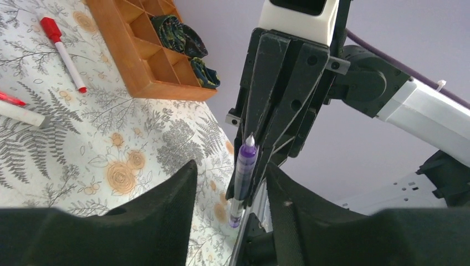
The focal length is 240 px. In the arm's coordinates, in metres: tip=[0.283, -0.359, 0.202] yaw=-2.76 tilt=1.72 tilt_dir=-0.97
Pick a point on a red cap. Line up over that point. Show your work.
Red cap: at (47, 22)
Spot straight below the gripper: (54, 255)
Offset right in the image ≈ -0.173 m
Offset up in the image ≈ 0.220 m
Image right, in the arm's axes = (cos(yaw), sin(yaw)) = (cos(-2.76), sin(-2.76)) = (-0.928, -0.372)
Image up, in the arm's axes = (-sin(yaw), cos(yaw)) = (0.372, -0.928)
Move = offset right · image right + offset up · image up = -0.173 · (-0.928, -0.372) + 0.220 · (0.372, -0.928) = (0.242, -0.140) m
Target = tip + move = (0.283, -0.359) + (0.242, -0.140) = (0.525, -0.499) m
Distance to move = √(0.242² + (-0.140)²) = 0.280 m
Lined up before moving (within 0.02 m)? 0.280 ≥ 0.02, so no
